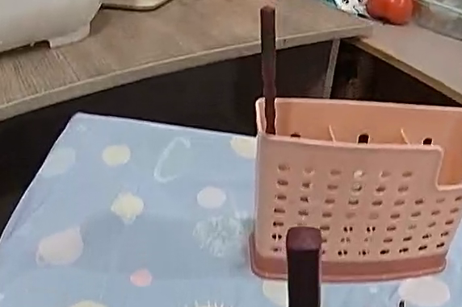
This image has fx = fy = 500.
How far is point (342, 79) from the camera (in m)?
1.02
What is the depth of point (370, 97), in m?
1.03
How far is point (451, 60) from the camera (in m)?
0.83
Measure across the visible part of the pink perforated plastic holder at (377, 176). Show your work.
Actual size ~ 15.7 cm
Edge pixels: (360, 280), (368, 102)
Apparent size = sqrt((368 - 360)**2 + (280 - 102)**2) = 178 px
